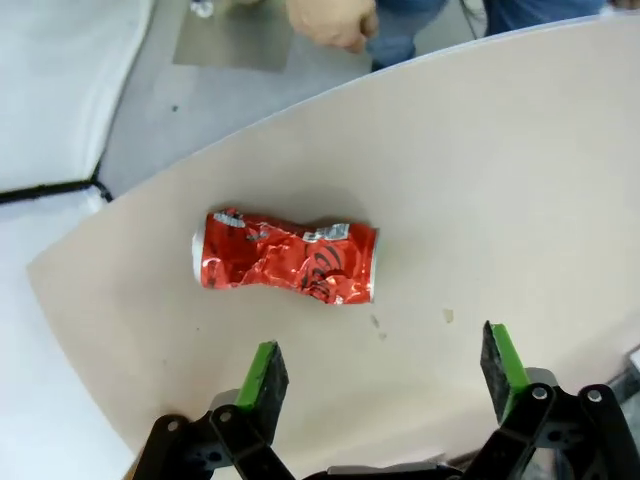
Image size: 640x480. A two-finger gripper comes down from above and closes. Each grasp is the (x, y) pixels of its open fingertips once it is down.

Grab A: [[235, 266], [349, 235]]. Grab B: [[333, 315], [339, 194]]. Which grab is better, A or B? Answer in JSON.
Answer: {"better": "B", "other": "too_narrow"}

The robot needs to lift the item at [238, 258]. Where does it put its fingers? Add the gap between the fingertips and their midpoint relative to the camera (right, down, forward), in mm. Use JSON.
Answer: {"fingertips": [[285, 293], [292, 203]], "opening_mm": 66, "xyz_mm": [-22, 3, 254]}

